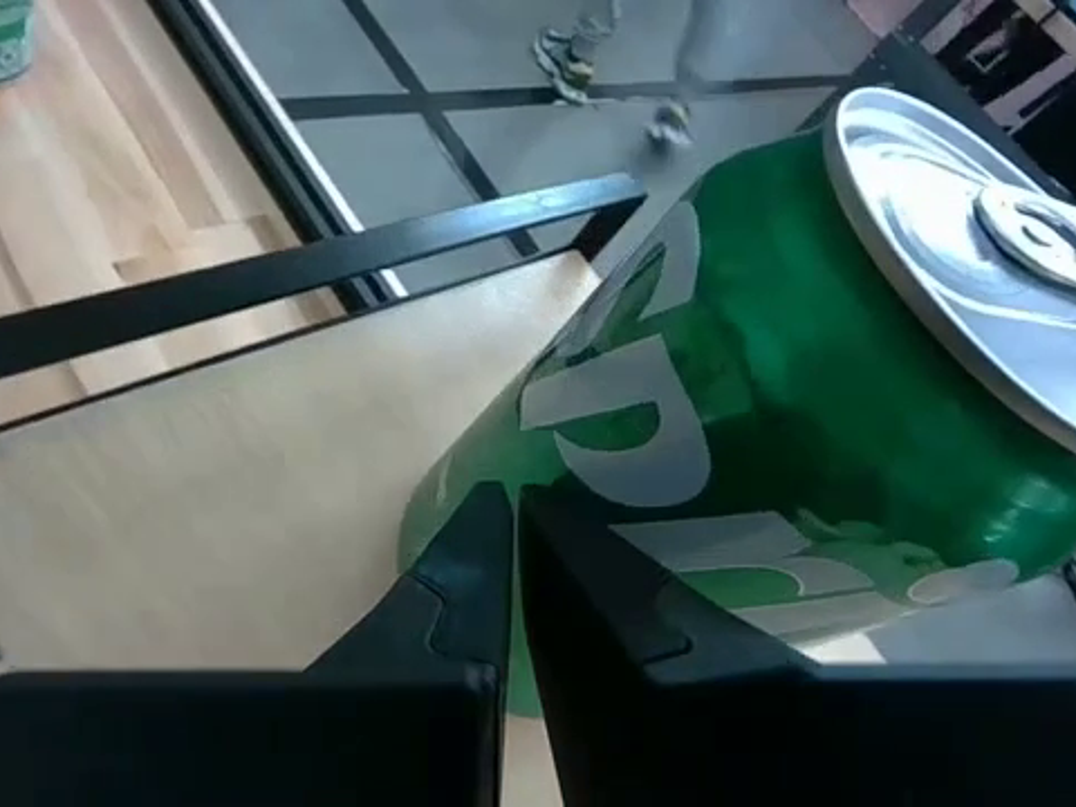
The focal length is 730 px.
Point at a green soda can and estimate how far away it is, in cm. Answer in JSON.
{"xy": [846, 400], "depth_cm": 8.0}
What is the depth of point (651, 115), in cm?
242.9
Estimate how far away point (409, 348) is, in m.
0.200
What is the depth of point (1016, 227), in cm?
8.8
